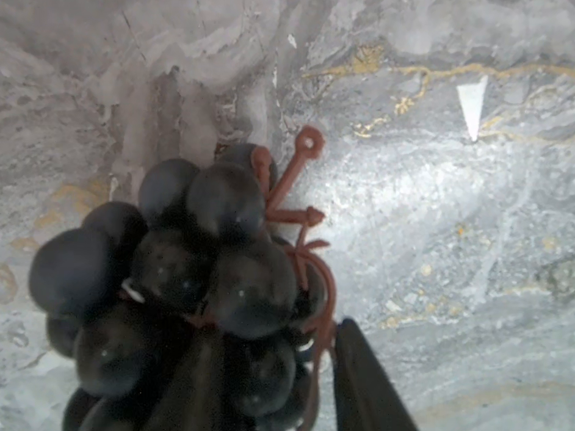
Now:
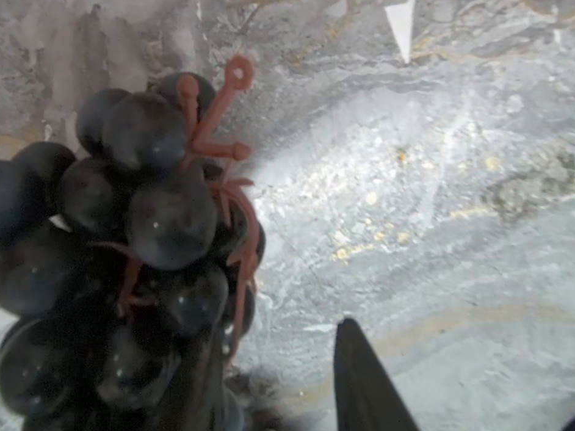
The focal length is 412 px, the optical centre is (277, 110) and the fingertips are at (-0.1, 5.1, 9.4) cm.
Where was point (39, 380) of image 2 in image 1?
out of view
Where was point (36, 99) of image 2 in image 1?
[106, 153]
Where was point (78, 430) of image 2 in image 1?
out of view
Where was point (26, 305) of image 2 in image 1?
[108, 386]
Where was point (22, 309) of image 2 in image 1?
[105, 390]
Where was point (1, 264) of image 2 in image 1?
[85, 340]
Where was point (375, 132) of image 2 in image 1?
[436, 206]
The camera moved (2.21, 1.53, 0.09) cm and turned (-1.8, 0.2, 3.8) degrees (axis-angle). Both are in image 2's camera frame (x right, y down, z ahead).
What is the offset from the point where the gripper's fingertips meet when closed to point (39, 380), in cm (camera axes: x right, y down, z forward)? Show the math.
Same point in image 1: out of view, so can't triangulate
Depth ≈ 8.8 cm
Right of the camera ≈ -5.1 cm
Down from the camera ≈ 5.4 cm
From the fingertips = (right, down, depth) - fingertips = (-5.1, 5.4, 8.8) - (-0.1, 5.1, 9.4) = (-5.0, 0.3, -0.6) cm
Between the fingers? no
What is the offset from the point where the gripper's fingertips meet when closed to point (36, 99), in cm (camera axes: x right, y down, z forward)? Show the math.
Same point in image 1: (106, 153)
Lens distortion: small
Without the rotation = (106, 153) rotated by (1.8, -0.2, -3.8) degrees = (108, 151)
Parallax in x = 108 - 36 = 72 px
Pixels from centre = 108 - 277 = -169 px
Depth = (focal length · move right - pixels from centre · move ahead) / parallax = (412 · 2.21 - (-169) · 0.09) / 72 = (910.52 - (-15.21)) / 72 = 925.73 / 72 = 12.9 cm
Right of the camera = (x - centre x) · depth / focal length = (36 - 277) · 12.9 / 412 = -7.5 cm
Down from the camera = (y - centre y) · depth / focal length = (99 - 110) · 12.9 / 412 = -0.3 cm
From the fingertips = (right, down, depth) - fingertips = (-7.5, -0.3, 12.9) - (-0.1, 5.1, 9.4) = (-7.4, -5.4, 3.5) cm
Between the fingers? no
